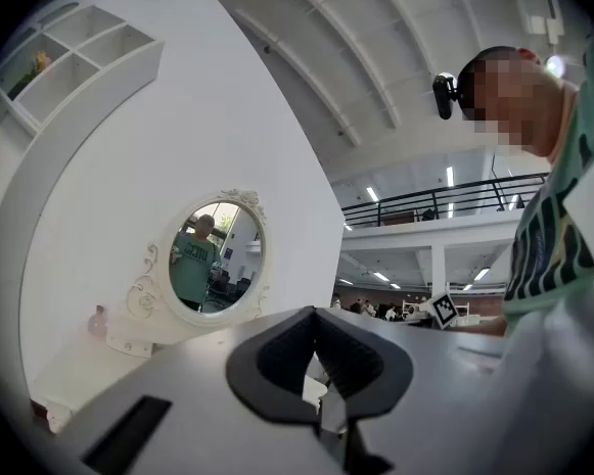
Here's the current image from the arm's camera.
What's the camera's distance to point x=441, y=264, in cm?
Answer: 192.0 centimetres from the camera.
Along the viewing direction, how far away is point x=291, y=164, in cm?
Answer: It's 110.0 centimetres away.
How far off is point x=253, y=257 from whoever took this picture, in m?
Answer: 0.891 metres, roughly.
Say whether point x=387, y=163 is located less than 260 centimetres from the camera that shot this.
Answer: no
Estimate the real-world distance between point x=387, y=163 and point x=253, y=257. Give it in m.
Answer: roughly 4.617 metres
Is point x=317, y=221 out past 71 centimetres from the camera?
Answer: yes
